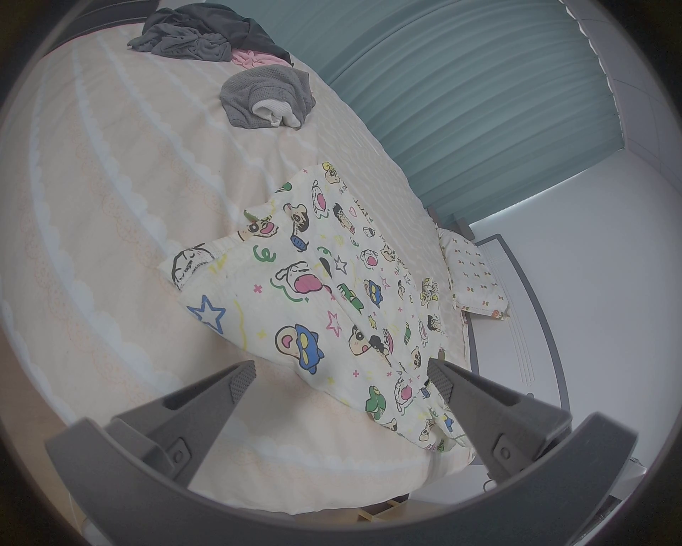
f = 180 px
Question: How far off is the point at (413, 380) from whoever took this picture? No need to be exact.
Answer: 26 centimeters

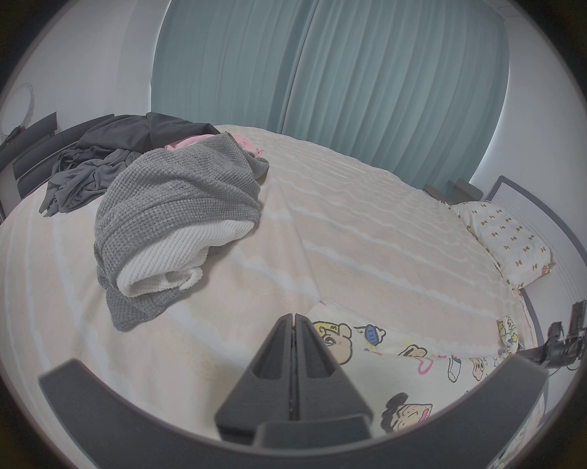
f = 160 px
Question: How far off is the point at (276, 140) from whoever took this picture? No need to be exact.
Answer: 73 centimeters

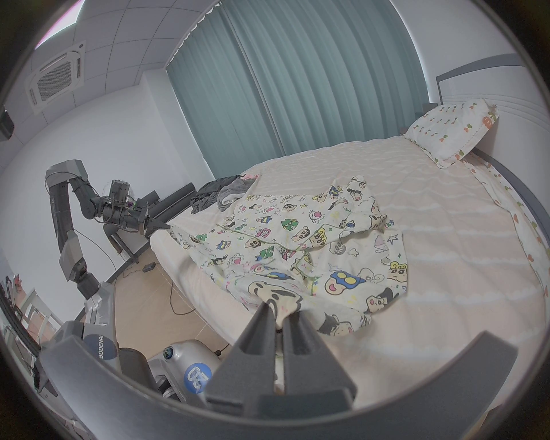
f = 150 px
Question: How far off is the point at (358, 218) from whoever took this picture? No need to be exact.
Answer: 29 centimeters

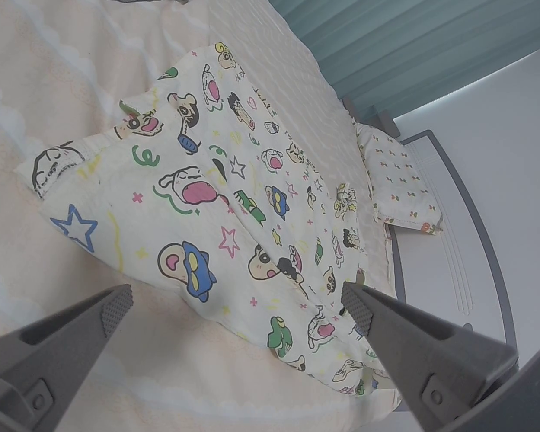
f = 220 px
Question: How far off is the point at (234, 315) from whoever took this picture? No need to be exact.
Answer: 18 centimeters

